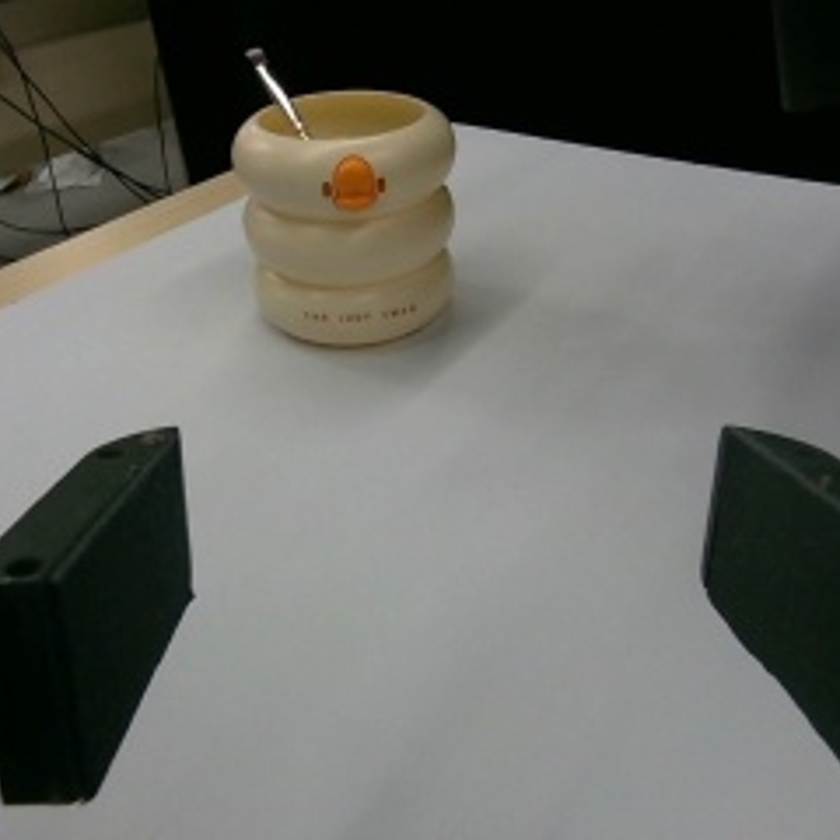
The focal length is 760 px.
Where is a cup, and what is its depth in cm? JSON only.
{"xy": [348, 208], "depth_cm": 31.9}
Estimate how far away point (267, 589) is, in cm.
25.3
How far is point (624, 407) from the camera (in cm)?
32.7
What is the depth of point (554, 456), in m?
0.30
